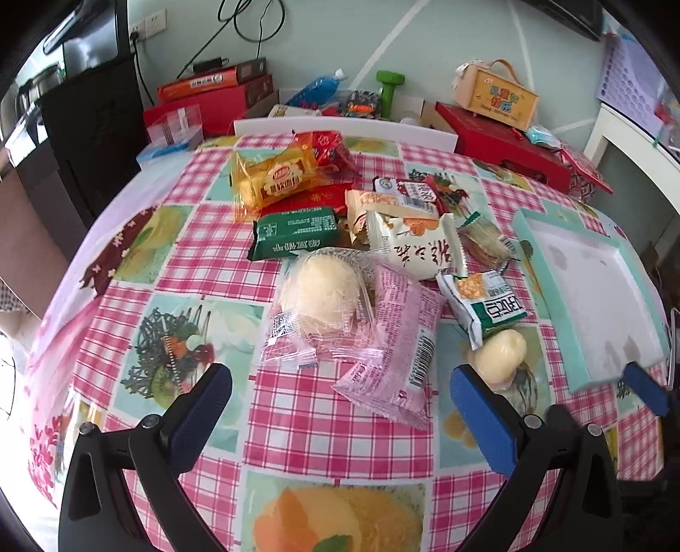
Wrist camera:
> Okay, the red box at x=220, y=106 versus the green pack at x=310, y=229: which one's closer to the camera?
The green pack, it seems.
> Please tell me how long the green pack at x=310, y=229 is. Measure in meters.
I'd guess 0.071 m.
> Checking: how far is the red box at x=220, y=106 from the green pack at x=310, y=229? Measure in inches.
Close to 19.3 in.
